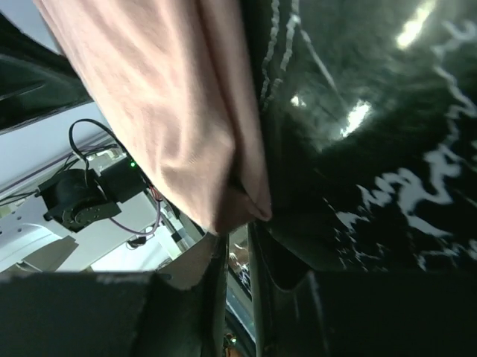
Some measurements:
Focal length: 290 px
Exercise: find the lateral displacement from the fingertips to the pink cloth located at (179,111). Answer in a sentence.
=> I need to move sideways to line up with the pink cloth located at (179,111), and the move is 17 mm to the left.
